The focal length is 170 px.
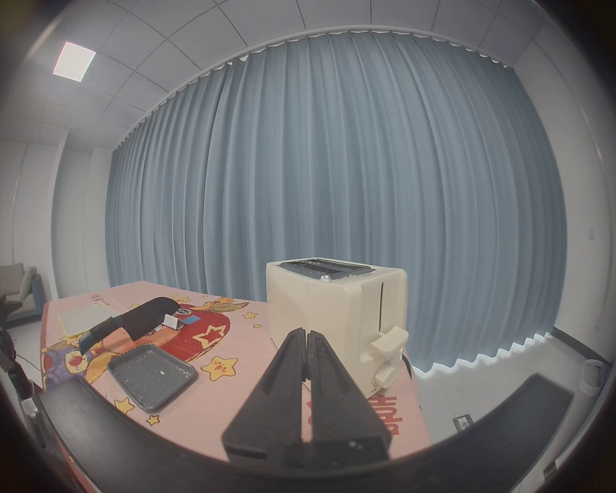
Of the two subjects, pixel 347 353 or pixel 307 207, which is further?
pixel 307 207

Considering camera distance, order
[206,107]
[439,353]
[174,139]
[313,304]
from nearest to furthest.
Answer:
[313,304]
[439,353]
[206,107]
[174,139]

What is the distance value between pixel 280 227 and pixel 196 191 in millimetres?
805

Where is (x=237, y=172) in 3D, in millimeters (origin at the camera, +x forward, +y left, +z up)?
(1074, 502, 527)

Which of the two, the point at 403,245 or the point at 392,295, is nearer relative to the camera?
the point at 392,295

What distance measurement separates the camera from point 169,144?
47.82 inches

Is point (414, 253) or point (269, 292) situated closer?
point (269, 292)

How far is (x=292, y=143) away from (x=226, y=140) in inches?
22.73

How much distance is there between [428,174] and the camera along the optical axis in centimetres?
80.7

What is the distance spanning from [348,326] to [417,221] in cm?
92.7

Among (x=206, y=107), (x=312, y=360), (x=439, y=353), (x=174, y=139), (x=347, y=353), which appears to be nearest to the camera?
(x=312, y=360)

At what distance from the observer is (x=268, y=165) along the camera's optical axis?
1.014 metres

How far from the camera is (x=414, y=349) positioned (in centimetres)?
87.6

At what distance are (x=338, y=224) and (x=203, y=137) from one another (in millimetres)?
1319

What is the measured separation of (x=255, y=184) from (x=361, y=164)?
675 mm

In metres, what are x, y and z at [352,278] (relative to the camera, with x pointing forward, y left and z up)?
(0.176, -0.048, -0.034)

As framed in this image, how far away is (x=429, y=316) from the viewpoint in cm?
84.7

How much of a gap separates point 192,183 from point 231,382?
146.3cm

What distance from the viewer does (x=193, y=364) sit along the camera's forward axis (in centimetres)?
20.6

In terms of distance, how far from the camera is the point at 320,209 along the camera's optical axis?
0.950 meters

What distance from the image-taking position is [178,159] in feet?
3.885

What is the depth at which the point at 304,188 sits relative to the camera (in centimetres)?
96.8

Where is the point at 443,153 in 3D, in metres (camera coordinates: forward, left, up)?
(0.758, -0.822, 0.569)
